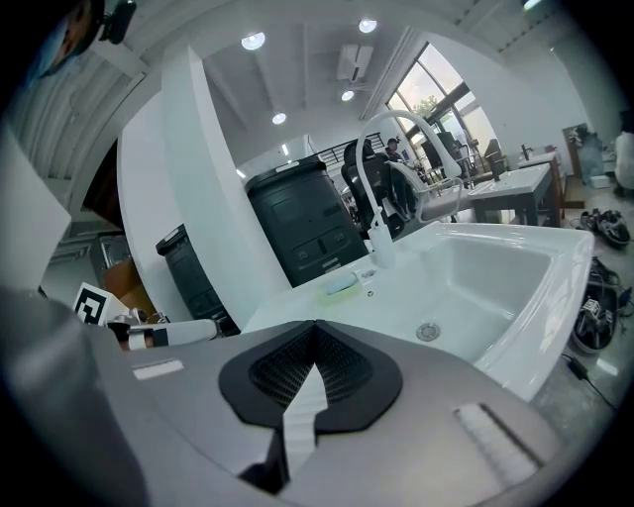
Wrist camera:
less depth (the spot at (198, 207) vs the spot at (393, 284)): the spot at (393, 284)
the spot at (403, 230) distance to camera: 49.0 inches
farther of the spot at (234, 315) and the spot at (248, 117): the spot at (248, 117)
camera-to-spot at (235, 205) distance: 19.5 inches
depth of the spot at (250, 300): 19.6 inches
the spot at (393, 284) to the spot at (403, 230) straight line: 42.4 inches
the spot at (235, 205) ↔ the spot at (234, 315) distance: 16.4 inches
